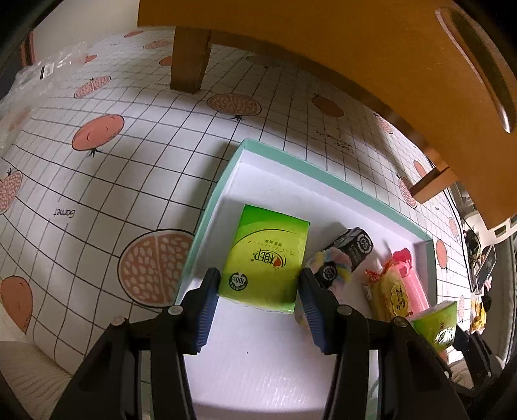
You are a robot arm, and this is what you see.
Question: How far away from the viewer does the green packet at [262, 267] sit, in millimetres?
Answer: About 115 millimetres

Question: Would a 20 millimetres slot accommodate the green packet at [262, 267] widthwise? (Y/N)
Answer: N

